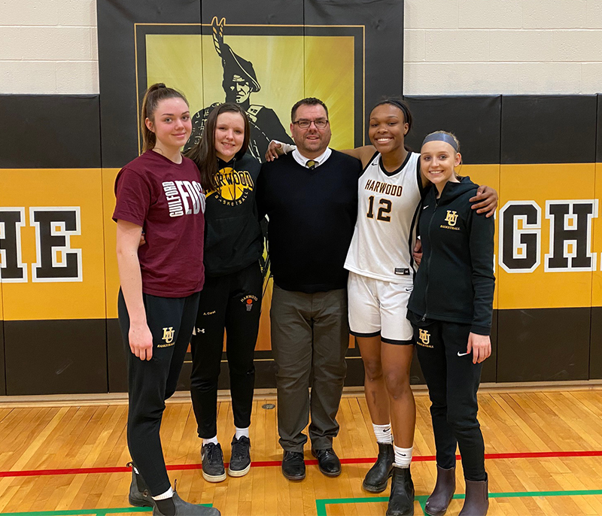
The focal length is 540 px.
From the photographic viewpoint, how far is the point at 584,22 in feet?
11.7

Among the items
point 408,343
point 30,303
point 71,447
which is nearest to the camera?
point 408,343

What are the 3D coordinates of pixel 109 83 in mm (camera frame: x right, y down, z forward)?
(-1191, -1083, 3387)

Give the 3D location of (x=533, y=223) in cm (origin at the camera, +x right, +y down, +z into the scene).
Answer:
(155, -23, 363)

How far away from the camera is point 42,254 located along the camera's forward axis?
3475 millimetres

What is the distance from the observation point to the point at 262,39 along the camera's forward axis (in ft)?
11.2

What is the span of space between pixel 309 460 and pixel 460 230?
4.73 ft

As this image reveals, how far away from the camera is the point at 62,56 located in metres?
3.42

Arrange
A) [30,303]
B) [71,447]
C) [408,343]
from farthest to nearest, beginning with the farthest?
1. [30,303]
2. [71,447]
3. [408,343]

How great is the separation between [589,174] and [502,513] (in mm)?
2350

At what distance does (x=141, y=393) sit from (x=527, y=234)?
2709mm

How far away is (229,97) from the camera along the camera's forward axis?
11.3 feet

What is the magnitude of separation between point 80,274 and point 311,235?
1.79 metres

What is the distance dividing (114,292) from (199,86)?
142 centimetres

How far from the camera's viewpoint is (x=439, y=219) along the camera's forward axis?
212 centimetres

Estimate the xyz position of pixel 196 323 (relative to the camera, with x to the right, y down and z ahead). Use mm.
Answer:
(-484, 304, 2512)

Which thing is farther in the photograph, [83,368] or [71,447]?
[83,368]

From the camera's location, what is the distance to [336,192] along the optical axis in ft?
8.24

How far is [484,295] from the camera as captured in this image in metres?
2.04

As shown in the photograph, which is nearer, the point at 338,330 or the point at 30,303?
the point at 338,330

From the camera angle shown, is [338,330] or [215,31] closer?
[338,330]

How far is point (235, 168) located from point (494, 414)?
2.19 m

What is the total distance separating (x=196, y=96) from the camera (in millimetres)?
3428
